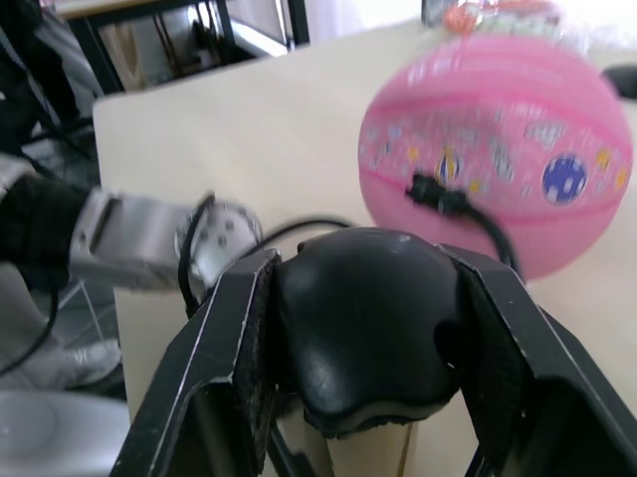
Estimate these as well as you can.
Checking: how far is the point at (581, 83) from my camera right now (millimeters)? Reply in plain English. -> It's roughly 210 mm from the lens.
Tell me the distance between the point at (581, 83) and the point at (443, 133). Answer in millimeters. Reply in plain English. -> Straight line: 78 mm.
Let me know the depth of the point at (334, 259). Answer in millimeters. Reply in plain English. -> 77 mm or so.
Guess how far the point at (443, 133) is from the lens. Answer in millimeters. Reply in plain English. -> Estimated at 221 mm.
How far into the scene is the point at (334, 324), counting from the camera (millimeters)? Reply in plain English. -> It's about 69 mm away.
